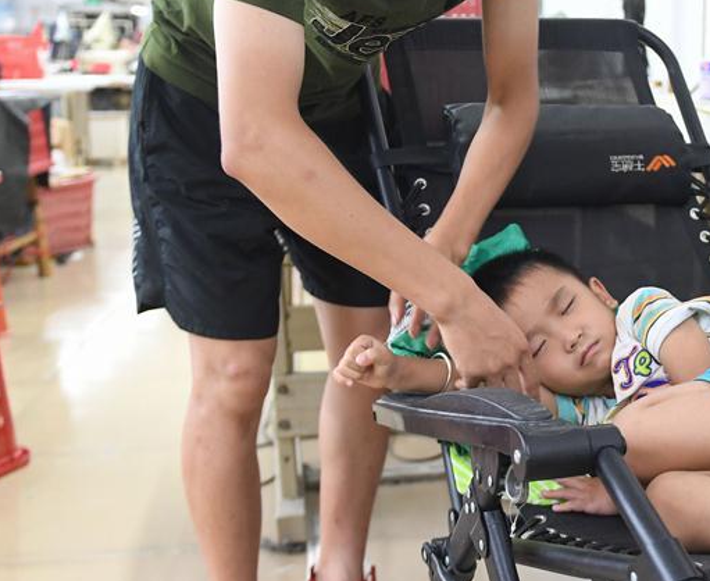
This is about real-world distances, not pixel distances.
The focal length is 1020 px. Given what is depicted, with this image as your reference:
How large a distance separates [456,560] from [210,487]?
0.49m

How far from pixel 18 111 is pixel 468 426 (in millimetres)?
4099

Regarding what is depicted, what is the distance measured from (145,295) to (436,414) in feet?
2.17

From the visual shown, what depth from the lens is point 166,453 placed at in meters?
2.88

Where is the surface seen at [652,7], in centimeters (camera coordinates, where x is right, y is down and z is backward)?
(183, -174, -614)

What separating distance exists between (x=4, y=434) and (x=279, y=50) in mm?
1993

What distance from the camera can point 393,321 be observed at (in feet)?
4.98

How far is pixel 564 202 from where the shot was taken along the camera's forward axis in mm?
1784

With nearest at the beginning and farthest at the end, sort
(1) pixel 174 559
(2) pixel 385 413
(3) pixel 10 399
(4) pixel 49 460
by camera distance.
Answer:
1. (2) pixel 385 413
2. (1) pixel 174 559
3. (4) pixel 49 460
4. (3) pixel 10 399

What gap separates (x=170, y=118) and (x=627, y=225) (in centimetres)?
82

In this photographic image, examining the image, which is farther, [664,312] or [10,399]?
[10,399]

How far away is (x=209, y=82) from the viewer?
151cm

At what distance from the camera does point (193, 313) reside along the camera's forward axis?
5.20 ft

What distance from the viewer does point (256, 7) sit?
3.59 feet

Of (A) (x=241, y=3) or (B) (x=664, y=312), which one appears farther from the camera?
(B) (x=664, y=312)

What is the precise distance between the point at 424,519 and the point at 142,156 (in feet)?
4.04

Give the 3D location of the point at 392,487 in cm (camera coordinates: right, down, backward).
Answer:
(10, 50, -260)

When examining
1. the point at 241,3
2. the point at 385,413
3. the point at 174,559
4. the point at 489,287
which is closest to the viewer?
the point at 241,3

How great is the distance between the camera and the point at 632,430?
1.28 m

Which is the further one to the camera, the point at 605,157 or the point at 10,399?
the point at 10,399

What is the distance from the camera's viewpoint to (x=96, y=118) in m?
10.3

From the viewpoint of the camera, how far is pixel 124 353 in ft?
12.7

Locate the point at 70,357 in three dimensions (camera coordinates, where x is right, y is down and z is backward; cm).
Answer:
(-105, 25, -380)
